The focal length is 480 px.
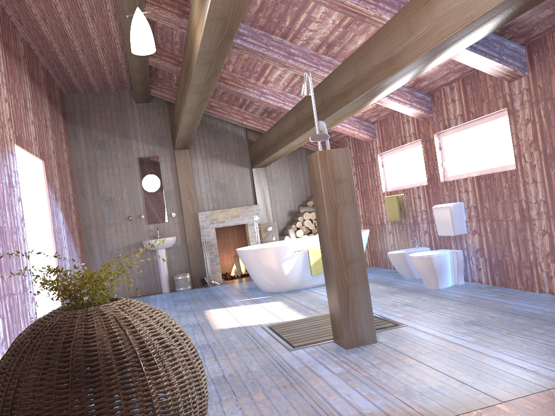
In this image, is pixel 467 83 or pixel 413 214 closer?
pixel 467 83

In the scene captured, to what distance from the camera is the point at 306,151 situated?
30.5 ft

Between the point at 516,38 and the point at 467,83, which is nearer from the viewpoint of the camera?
the point at 516,38

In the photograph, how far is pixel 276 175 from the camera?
9120mm

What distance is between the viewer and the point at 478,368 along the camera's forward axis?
2803 millimetres

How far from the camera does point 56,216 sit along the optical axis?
250 inches

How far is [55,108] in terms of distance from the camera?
24.1 ft

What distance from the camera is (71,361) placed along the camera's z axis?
6.12ft

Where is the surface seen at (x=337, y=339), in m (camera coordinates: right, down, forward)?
(0.46, 1.01, 3.68)

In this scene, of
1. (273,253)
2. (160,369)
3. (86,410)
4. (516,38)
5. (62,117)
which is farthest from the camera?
(62,117)

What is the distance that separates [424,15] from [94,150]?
21.8 ft

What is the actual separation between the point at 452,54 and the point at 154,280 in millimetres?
6594

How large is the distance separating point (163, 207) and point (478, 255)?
17.7 feet

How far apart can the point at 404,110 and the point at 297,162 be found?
12.1 feet

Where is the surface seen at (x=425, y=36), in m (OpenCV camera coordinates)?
(0.98, -1.14, 3.19)

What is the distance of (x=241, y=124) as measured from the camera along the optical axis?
843 cm

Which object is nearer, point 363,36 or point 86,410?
point 86,410

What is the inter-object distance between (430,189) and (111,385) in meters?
4.90

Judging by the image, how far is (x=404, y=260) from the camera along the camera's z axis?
19.8 feet

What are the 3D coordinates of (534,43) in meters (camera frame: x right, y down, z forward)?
(2.19, -1.41, 4.09)

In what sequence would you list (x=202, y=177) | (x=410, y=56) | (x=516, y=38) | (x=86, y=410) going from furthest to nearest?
(x=202, y=177)
(x=516, y=38)
(x=410, y=56)
(x=86, y=410)

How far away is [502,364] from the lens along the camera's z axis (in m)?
2.80

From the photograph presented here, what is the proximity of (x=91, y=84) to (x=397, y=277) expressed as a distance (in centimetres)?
576
